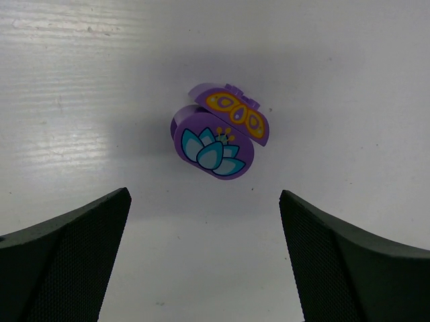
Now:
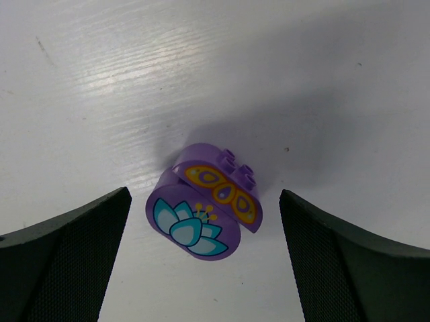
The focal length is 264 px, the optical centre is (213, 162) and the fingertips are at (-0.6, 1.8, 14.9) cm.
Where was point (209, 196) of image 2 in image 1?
[227, 119]
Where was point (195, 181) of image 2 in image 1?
[215, 107]
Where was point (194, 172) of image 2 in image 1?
[213, 99]
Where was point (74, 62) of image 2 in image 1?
out of view
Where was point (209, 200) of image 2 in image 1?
[227, 122]
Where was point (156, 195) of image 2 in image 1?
[182, 126]
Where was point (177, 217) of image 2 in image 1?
[202, 143]
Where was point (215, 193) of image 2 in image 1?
[231, 115]
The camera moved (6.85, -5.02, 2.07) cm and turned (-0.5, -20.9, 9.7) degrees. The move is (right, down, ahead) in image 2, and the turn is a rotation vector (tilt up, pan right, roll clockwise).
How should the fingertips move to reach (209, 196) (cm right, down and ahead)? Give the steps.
Same point in image 1: (227, 119)
Lens distortion: small
With the camera's turn undone = (227, 119) rotated by (0.5, 20.9, -9.7) degrees = (321, 102)
Shift in x = 321 - 209 = 112 px
Pixels from centre = 321 - 213 = 108 px
Depth = (focal length * move right - pixels from centre * move ahead) / shift = (264 * 6.85 - 108 * 2.07) / 112 = (1808.4 - 223.56) / 112 = 1584.84 / 112 = 14.2 cm
Right of the camera = (x - centre x) * depth / focal length = (209 - 213) * 14.2 / 264 = -0.2 cm
Down from the camera = (y - centre y) * depth / focal length = (196 - 162) * 14.2 / 264 = 1.8 cm
From the fingertips = (right, down, depth) - fingertips = (-0.2, 1.8, 14.2) - (-0.6, 1.8, 14.9) = (0.4, 0.0, -0.7) cm
If I closed now, would that point be between the fingertips? yes
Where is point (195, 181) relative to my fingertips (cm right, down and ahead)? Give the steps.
Same point in image 1: (215, 107)
Lens distortion: small
With the camera's turn undone = (215, 107) rotated by (0.5, 20.9, -9.7) degrees = (305, 93)
Shift in x = 305 - 195 = 110 px
Pixels from centre = 305 - 213 = 92 px
Depth = (focal length * move right - pixels from centre * move ahead) / shift = (264 * 6.85 - 92 * 2.07) / 110 = (1808.4 - 190.44) / 110 = 1617.96 / 110 = 14.7 cm
Right of the camera = (x - centre x) * depth / focal length = (195 - 213) * 14.7 / 264 = -1.0 cm
Down from the camera = (y - centre y) * depth / focal length = (181 - 162) * 14.7 / 264 = 1.1 cm
From the fingertips = (right, down, depth) - fingertips = (-1.0, 1.1, 14.7) - (-0.6, 1.8, 14.9) = (-0.4, -0.7, -0.2) cm
If I closed now, would that point be between the fingertips? yes
